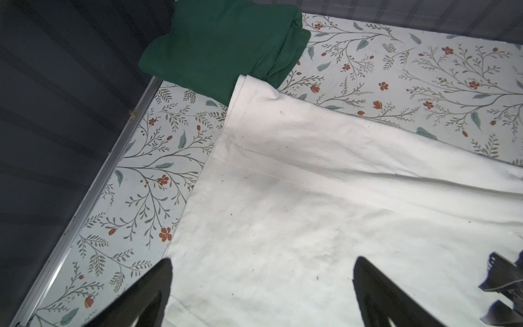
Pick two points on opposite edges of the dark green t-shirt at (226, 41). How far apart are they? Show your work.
Real size ≈ 25.1 cm
Edge pixels: (171, 20), (292, 68)
Size in pixels = √((292 − 171)² + (68 − 20)²) = 130 px
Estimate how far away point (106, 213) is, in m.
0.271
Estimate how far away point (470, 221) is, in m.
0.237
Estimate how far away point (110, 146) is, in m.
0.354
